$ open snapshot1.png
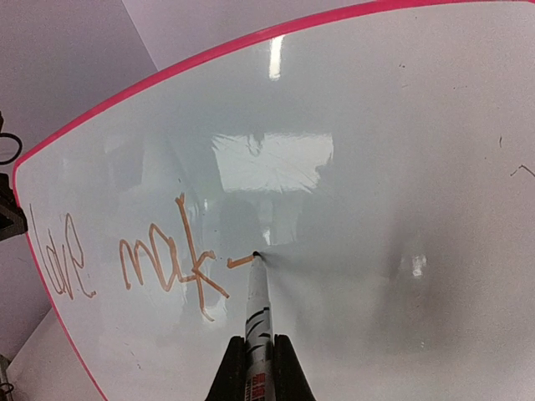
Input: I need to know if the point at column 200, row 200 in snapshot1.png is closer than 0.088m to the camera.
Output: Nope
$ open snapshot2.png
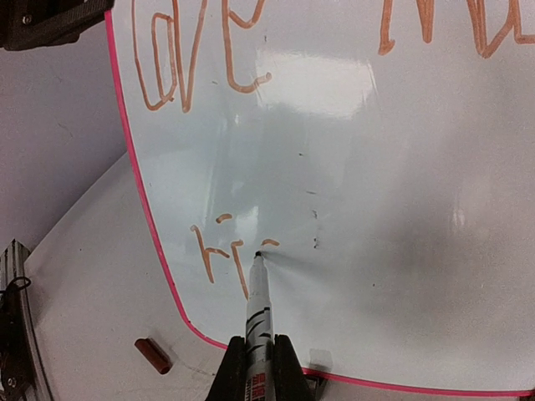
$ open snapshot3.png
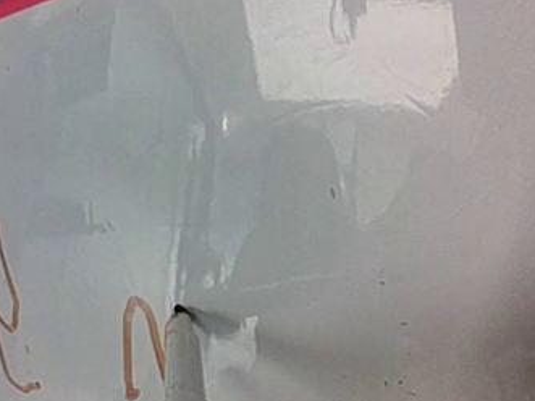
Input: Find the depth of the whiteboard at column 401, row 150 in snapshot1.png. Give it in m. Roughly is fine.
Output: 0.11m
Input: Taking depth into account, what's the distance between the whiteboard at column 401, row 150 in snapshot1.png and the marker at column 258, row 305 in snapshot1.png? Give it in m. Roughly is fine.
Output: 0.09m
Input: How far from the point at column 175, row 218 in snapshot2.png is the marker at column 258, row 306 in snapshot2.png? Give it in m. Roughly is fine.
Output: 0.08m
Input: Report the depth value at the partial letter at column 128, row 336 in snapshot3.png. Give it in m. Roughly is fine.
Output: 0.16m
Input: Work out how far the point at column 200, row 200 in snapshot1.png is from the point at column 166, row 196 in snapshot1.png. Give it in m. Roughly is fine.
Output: 0.02m
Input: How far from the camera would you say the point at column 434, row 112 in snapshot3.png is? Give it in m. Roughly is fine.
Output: 0.11m
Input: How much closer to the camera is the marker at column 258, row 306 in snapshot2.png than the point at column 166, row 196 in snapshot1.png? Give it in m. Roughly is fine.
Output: 0.05m
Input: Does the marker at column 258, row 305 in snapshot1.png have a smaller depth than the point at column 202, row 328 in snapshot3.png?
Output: Yep
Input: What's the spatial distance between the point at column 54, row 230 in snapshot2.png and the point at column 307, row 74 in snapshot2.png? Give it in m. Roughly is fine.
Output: 0.51m
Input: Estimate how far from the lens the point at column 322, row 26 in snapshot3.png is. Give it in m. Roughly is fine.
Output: 0.11m
